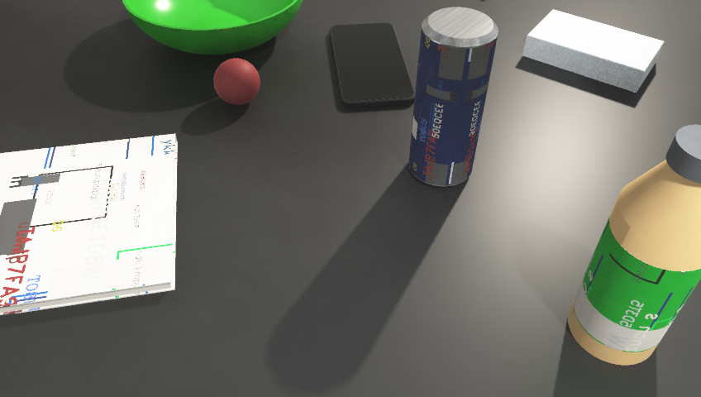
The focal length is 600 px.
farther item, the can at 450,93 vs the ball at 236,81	the ball
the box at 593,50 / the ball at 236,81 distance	35.2 centimeters
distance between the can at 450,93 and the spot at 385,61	20.4 centimeters
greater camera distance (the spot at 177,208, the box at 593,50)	the box at 593,50
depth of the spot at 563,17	65.0 centimeters
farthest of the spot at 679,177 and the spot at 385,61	the spot at 385,61
